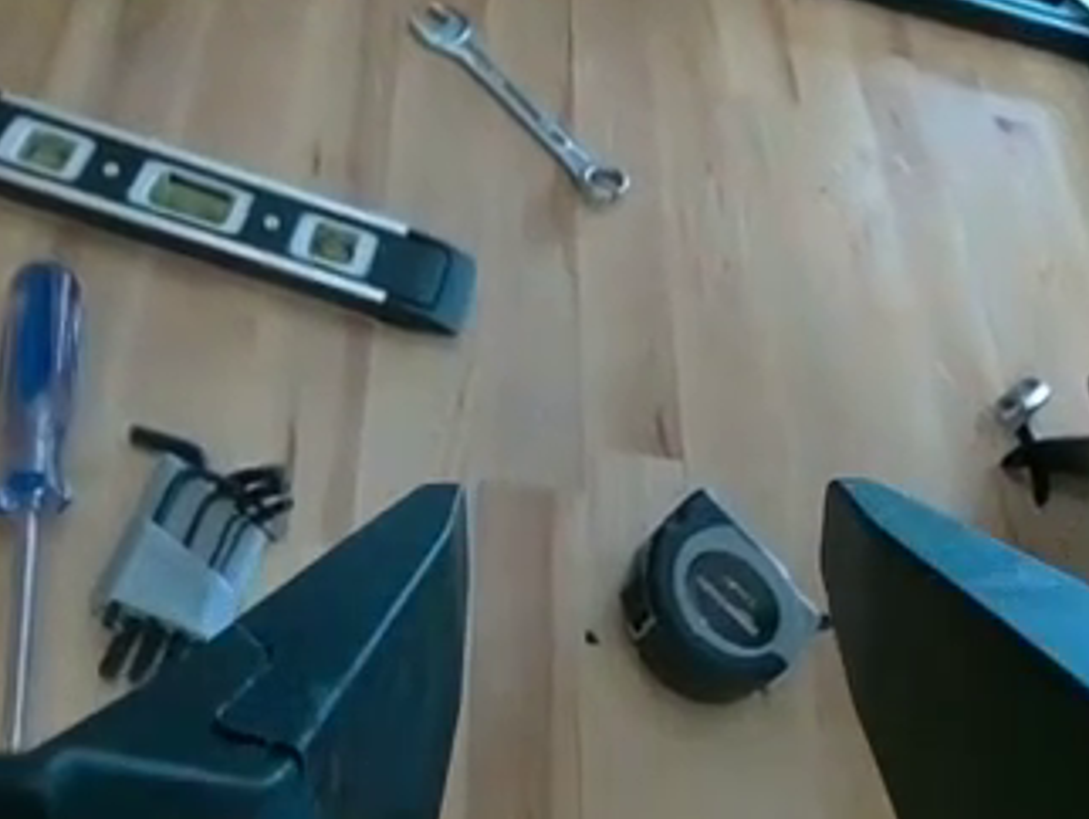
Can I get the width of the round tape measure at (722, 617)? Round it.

6 centimeters

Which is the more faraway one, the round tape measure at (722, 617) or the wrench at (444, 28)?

the wrench

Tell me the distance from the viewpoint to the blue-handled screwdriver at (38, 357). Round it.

37 centimeters

